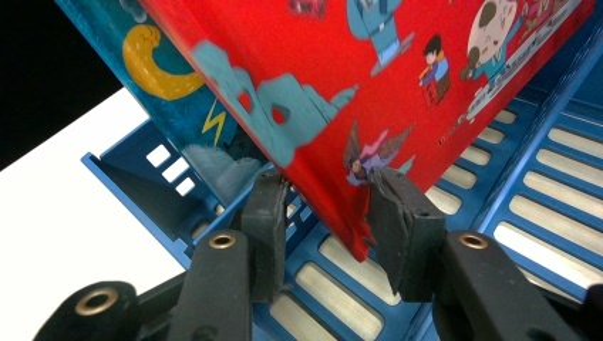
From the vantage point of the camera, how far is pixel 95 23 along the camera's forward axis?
0.116 metres

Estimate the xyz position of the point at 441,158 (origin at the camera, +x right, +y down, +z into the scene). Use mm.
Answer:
(73, -6, 159)

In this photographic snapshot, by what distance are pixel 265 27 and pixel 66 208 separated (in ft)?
0.924

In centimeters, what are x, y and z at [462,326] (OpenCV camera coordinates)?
(3.3, 3.2, 6.3)

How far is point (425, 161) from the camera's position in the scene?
0.145 metres

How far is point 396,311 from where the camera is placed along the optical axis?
6.89 inches

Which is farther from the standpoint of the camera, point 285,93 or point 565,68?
point 565,68

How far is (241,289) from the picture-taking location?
5.4cm

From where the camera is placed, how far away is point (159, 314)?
0.204 ft

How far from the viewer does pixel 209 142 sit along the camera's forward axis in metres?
0.173

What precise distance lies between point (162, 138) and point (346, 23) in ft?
0.466

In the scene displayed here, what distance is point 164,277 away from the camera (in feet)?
0.697

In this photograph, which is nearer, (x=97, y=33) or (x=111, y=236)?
(x=97, y=33)

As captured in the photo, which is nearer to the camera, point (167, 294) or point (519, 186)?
point (167, 294)

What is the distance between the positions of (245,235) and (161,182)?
0.152 meters

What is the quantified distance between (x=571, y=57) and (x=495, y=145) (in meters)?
0.072

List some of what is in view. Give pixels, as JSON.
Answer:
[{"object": "box", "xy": [541, 141]}]

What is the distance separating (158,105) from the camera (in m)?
0.146
